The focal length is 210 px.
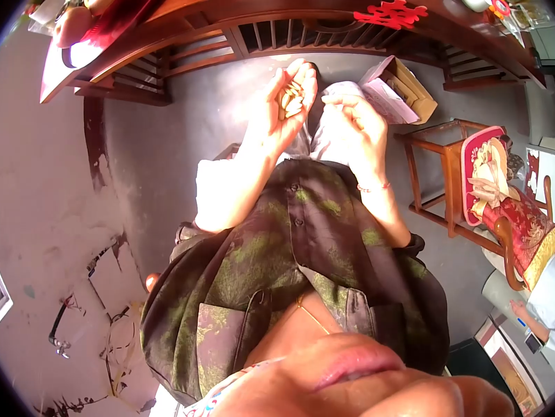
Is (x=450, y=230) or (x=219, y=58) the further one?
(x=219, y=58)

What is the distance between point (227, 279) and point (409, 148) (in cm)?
103.2

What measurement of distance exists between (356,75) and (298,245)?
0.972 meters

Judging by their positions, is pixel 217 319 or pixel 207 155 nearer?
pixel 217 319

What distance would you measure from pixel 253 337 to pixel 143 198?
1.162 m

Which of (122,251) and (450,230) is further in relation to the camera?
(122,251)

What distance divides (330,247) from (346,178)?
15.8cm

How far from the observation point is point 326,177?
1.189 feet

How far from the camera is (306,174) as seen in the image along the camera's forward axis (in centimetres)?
36.9

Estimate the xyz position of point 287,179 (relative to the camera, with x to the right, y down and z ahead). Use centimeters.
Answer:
(1.7, -5.0, 36.8)

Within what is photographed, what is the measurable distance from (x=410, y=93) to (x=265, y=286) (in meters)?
0.993

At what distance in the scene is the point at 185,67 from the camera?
81.0 centimetres

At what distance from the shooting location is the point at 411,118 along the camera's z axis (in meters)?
0.680

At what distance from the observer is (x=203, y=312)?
0.190 m

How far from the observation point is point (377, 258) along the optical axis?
0.856ft

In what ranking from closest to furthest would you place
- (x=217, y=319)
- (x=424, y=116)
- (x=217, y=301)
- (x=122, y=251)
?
(x=217, y=319) → (x=217, y=301) → (x=424, y=116) → (x=122, y=251)

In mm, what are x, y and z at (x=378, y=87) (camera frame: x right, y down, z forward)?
(384, -466, 658)

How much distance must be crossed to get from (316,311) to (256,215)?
0.160 m

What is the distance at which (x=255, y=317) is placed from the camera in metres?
0.175

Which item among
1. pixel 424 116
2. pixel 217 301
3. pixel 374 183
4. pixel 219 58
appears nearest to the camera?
pixel 217 301

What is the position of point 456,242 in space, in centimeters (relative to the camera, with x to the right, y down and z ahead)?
(125.4, 24.3, 109.5)

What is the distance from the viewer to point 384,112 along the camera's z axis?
0.830 metres

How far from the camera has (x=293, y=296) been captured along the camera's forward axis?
0.212 m
